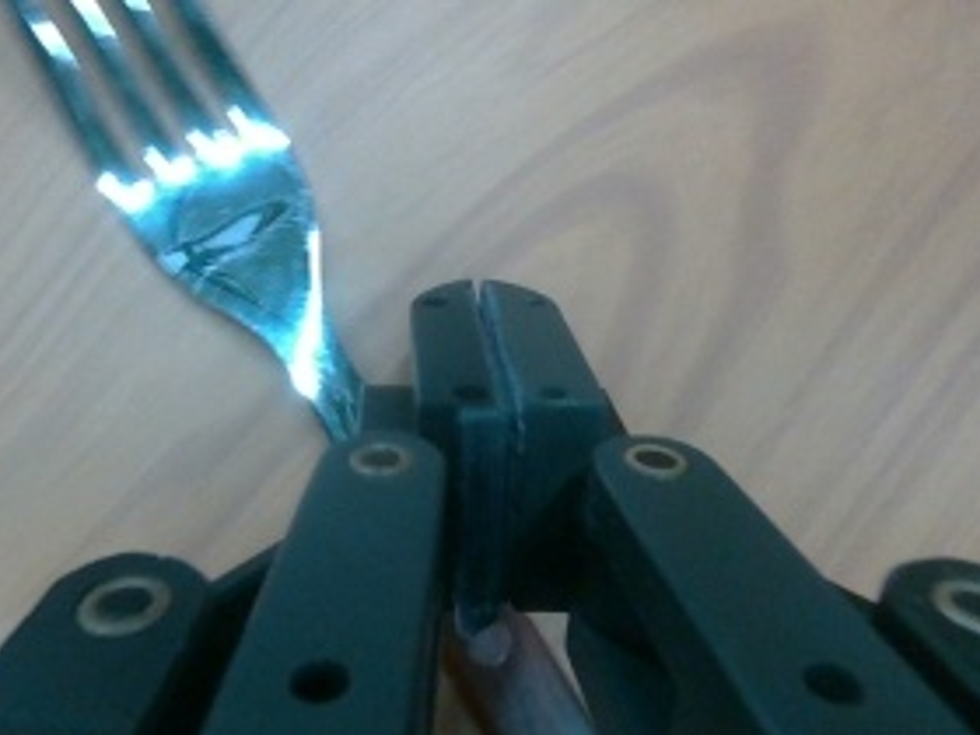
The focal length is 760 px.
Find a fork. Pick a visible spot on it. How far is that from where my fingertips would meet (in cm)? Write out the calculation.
Where the fingertips would meet: at (457, 387), depth: about 10.8 cm
Fork: at (208, 194), depth: about 10.3 cm
Forward = object depth - fingertip depth = 10.3 - 10.8 = -0.5 cm
Right of the fingertips: about -3.4 cm
Down from the fingertips: about -2.6 cm
Distance = sqrt(forward^2 + right^2 + down^2) = sqrt((-0.5)^2 + (-3.4)^2 + (-2.6)^2) = 4.3 cm
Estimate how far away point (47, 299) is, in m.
0.101
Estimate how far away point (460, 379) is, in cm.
8.6
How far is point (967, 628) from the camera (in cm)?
6.1
